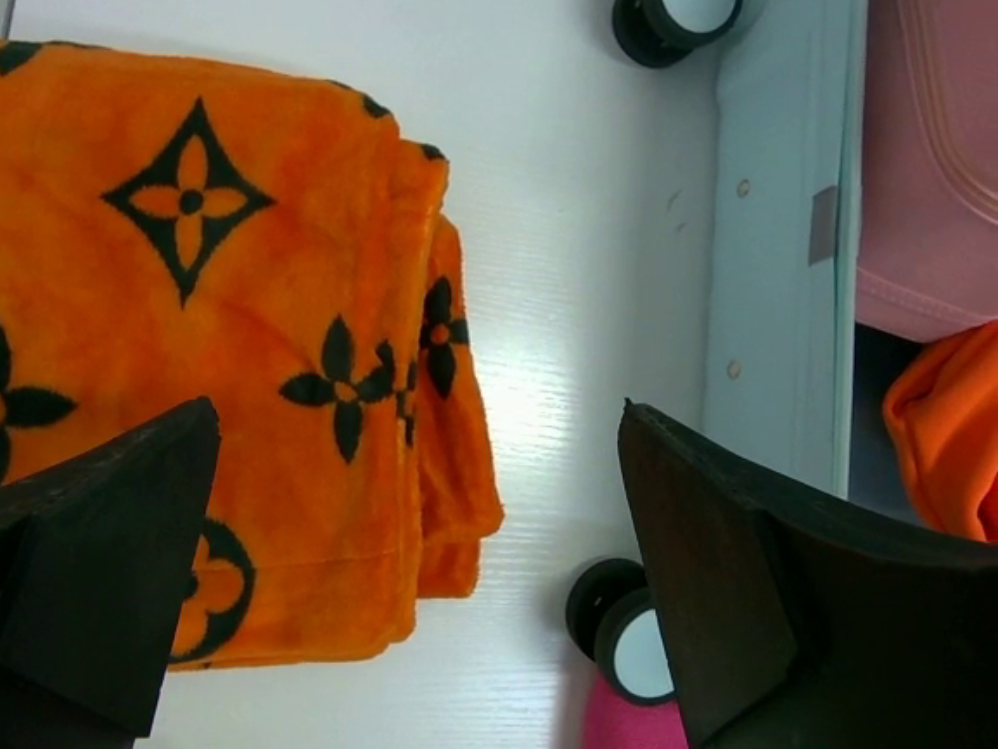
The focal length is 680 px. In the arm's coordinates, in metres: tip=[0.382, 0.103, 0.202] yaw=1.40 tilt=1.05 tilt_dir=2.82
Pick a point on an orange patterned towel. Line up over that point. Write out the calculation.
Orange patterned towel: at (151, 317)
Where the gripper would land: (351, 432)
Error right in the picture: about -0.078 m
Error up in the picture: about 0.043 m
Picture right, in the arm's axes = (cos(yaw), sin(yaw)) = (cos(1.40), sin(1.40)) = (0.170, 0.985)
Picture up, in the arm's axes = (-sin(yaw), cos(yaw)) = (-0.985, 0.170)
Move = error right * picture right + error up * picture up = -0.078 * (0.170, 0.985) + 0.043 * (-0.985, 0.170) = (-0.056, -0.070) m
New position = tip + move = (0.382, 0.103) + (-0.056, -0.070) = (0.326, 0.033) m
Length of the move = sqrt((-0.056)^2 + (-0.070)^2) = 0.090 m
Already lined up (within 0.02 m)? 0.090 >= 0.02, so no
